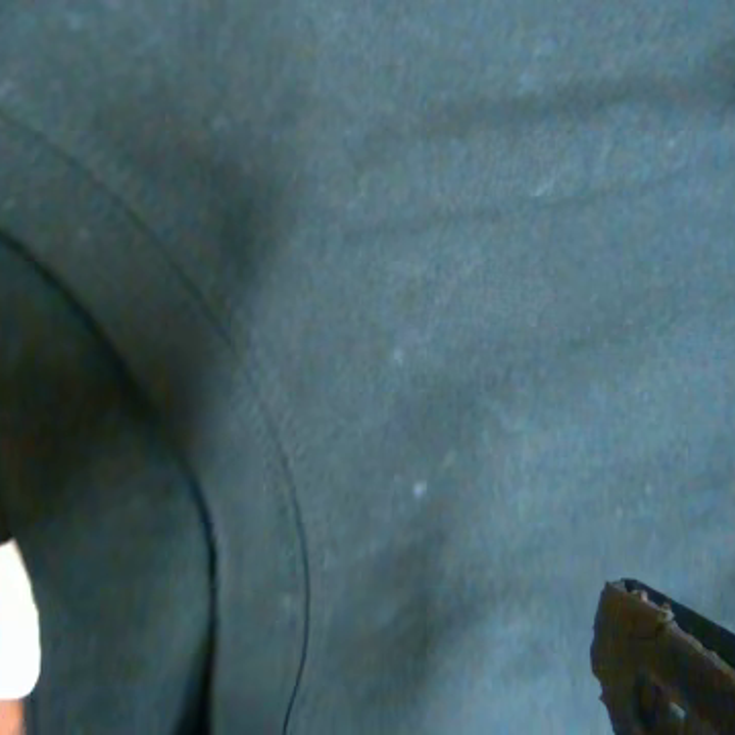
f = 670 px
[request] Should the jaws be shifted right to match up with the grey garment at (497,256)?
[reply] yep
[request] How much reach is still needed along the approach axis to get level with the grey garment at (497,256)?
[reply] 7.1 cm
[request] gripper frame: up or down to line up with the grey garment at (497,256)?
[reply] up
